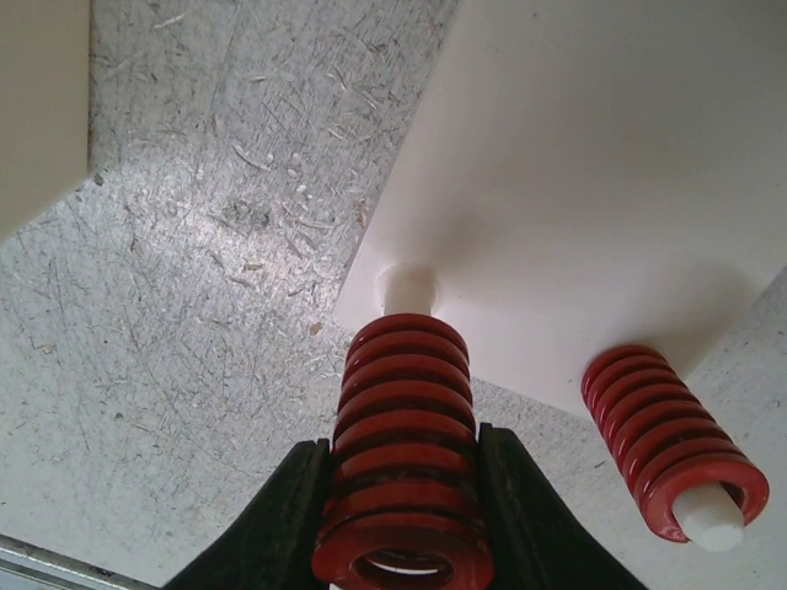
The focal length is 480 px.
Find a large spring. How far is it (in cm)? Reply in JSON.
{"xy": [402, 527], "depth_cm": 7.3}
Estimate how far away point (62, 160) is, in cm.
13.2
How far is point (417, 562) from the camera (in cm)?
8.5
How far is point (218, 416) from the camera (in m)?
0.196
